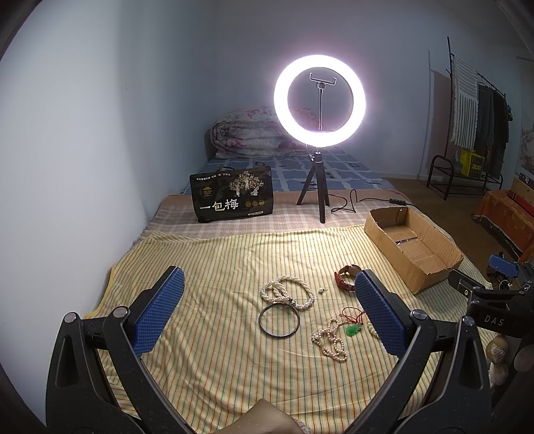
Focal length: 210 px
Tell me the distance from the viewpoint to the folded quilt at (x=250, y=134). 122.9cm.
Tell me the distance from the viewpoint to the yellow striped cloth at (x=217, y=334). 28.7cm.
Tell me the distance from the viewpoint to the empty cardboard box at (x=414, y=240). 46.4cm.
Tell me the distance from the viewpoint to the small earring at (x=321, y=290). 36.1cm.
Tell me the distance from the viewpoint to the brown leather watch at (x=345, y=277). 39.2cm.
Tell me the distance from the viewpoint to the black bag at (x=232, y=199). 58.7cm.
